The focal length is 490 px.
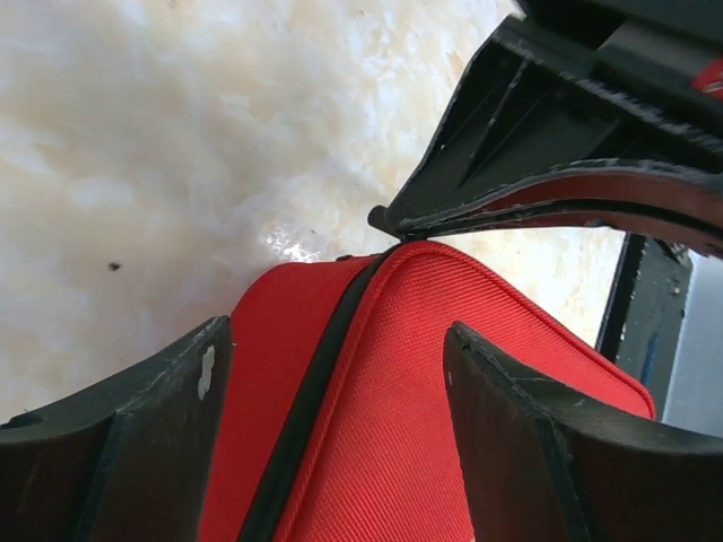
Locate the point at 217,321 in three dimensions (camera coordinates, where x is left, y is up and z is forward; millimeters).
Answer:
(43, -15, 142)

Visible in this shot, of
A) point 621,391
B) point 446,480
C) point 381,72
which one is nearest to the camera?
point 446,480

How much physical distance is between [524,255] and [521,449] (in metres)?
0.331

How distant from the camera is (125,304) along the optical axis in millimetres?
206

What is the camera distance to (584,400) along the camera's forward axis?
0.091 meters

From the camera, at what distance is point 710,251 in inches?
5.78

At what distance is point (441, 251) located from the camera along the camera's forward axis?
0.601 feet

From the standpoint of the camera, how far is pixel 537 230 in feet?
1.350

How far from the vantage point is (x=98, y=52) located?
0.201m

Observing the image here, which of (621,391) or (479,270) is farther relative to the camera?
(621,391)

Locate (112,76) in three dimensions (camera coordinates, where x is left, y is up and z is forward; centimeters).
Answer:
(10.8, 8.5, 20.4)

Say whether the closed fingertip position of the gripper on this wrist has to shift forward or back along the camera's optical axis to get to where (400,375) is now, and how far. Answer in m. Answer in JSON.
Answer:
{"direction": "forward", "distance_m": 0.021}

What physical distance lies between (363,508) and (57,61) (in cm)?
20.8

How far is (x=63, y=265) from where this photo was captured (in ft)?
0.626

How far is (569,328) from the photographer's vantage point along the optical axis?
0.442m

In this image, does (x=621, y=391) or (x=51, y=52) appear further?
(x=621, y=391)

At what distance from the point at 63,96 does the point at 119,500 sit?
18.2cm

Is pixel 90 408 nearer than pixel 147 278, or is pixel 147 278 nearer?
pixel 90 408

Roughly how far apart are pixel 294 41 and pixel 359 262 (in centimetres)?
15.0

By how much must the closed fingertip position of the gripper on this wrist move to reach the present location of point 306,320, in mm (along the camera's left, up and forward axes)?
(12, 1, 31)

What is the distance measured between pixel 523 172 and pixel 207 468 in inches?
5.13

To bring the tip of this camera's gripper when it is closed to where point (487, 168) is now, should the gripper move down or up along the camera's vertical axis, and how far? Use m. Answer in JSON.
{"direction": "up", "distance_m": 0.056}

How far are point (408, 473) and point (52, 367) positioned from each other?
5.69 inches

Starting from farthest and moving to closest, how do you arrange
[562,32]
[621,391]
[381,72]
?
1. [381,72]
2. [621,391]
3. [562,32]

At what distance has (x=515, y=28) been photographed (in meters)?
0.167

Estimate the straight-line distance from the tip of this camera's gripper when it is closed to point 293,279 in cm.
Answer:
6.7

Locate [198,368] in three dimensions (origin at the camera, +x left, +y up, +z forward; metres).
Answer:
(0.038, -0.023, 0.111)
